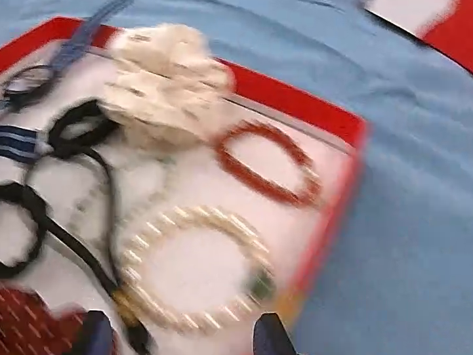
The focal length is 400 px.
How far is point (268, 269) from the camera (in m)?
0.194
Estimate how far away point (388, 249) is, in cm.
20.9
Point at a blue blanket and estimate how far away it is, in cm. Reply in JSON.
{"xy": [462, 290], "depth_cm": 19.1}
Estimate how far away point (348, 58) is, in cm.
31.8
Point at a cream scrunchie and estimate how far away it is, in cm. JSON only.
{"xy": [167, 91], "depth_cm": 22.1}
